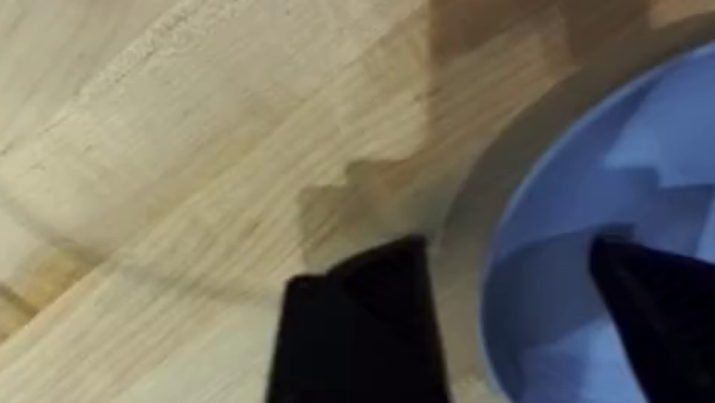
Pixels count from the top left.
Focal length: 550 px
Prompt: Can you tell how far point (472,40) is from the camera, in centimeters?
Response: About 17.8 cm.

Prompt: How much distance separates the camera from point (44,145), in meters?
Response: 0.190 m.

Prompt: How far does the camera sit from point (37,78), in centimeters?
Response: About 18.1 cm.

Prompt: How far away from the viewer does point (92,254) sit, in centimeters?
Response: I'd say 20.6 cm.

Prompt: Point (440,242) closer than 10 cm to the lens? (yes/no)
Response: no

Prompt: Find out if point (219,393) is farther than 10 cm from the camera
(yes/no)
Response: yes

